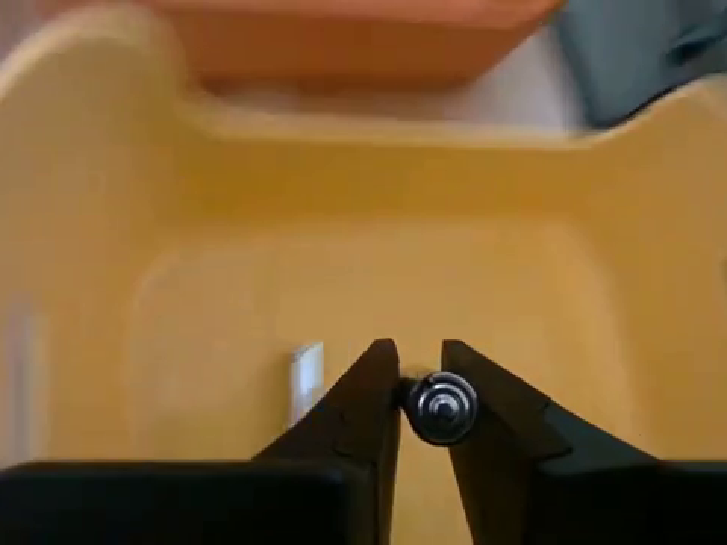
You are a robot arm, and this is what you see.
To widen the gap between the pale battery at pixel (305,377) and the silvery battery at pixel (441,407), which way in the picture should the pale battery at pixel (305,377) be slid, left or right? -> left
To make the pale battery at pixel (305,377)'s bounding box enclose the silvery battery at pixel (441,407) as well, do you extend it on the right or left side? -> right
